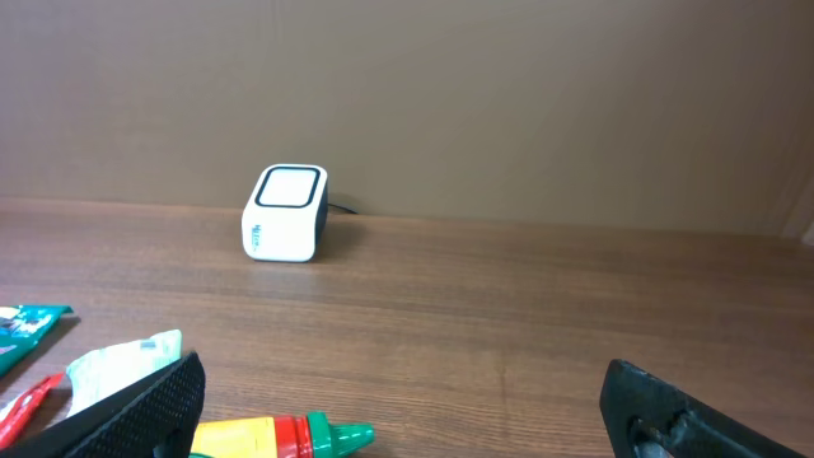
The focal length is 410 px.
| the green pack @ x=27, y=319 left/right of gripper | left |
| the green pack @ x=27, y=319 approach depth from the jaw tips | 228 millimetres |
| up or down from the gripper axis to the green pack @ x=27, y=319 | down |
